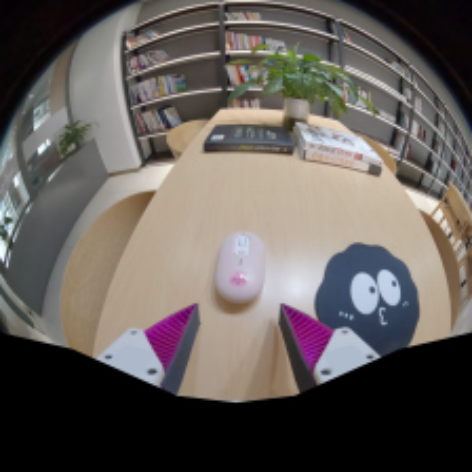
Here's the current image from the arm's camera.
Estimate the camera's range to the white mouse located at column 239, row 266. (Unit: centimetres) 21.1
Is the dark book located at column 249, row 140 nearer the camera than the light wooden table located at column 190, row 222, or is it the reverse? light wooden table
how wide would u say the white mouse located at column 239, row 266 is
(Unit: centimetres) 5.8
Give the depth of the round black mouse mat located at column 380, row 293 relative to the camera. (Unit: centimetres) 20.0
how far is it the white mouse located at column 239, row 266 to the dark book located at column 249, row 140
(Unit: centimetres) 38.7
